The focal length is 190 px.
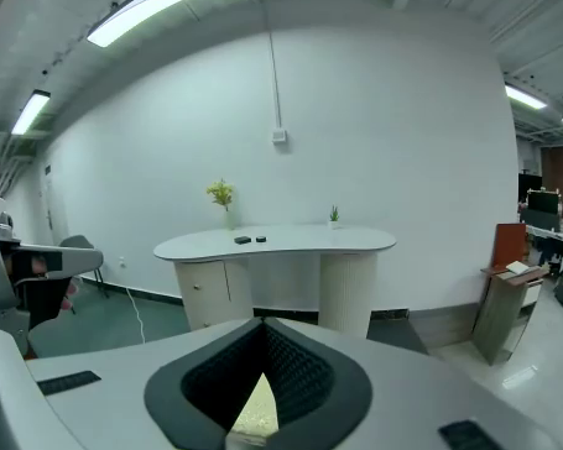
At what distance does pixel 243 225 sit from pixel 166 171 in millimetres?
774

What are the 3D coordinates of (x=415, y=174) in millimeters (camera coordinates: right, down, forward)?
(881, -328, 1082)

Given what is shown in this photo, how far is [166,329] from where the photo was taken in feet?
3.929

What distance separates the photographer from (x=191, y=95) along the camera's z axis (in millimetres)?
1164

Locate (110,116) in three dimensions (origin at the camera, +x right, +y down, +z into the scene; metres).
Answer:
(-1.693, -1.112, 1.290)

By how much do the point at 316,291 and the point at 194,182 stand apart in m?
1.192

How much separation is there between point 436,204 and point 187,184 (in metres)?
1.783

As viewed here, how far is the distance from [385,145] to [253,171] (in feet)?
2.888

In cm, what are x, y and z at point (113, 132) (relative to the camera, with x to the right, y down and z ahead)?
(-162.9, -92.2, 131.4)

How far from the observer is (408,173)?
1086mm

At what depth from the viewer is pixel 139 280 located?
155.7cm

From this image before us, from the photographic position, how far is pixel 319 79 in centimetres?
105.1

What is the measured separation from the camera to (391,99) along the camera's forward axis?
1017 millimetres

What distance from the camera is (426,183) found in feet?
3.544

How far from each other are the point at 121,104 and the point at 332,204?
211.9 centimetres

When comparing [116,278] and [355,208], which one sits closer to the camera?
[355,208]

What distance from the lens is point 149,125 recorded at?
1.249 metres

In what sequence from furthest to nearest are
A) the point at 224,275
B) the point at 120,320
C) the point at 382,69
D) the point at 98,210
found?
the point at 98,210 > the point at 120,320 > the point at 382,69 > the point at 224,275

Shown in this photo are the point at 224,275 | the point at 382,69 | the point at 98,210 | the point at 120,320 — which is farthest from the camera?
the point at 98,210

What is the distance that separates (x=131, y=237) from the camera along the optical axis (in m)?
1.470

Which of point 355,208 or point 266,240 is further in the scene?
point 355,208

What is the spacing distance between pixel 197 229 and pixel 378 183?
131.2 cm
